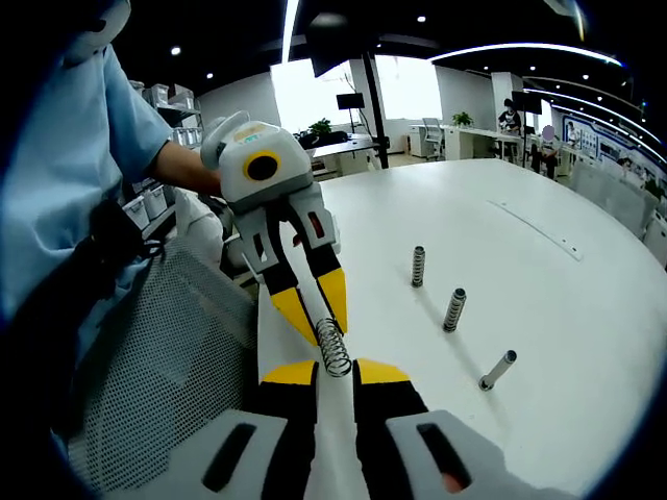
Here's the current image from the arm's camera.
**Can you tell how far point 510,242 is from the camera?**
That's 31.8 cm.

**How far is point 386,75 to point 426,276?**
Around 503.2 cm.

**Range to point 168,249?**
21.2 cm from the camera.

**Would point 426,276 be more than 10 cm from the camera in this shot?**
yes

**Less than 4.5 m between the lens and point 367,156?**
yes

